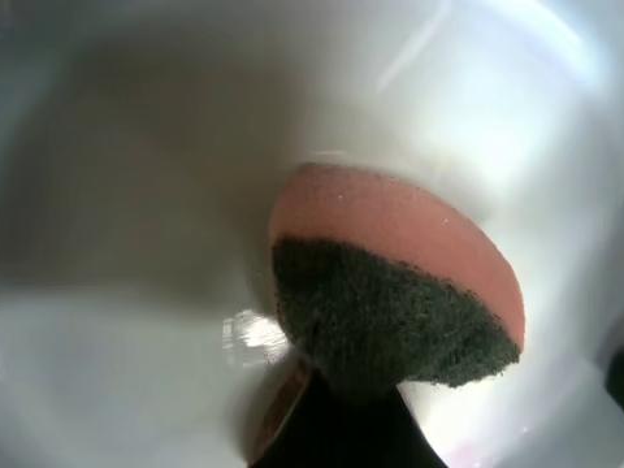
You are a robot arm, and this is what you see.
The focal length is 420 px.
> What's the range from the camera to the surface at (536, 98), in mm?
Approx. 88 mm
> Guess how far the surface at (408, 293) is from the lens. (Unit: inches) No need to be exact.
Approx. 3 in
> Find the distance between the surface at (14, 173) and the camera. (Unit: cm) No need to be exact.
Approx. 8 cm
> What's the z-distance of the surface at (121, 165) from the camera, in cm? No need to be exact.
Approx. 8 cm
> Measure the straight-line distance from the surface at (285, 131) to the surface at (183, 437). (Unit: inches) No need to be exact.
Approx. 3 in
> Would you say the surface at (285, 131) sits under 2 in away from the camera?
No
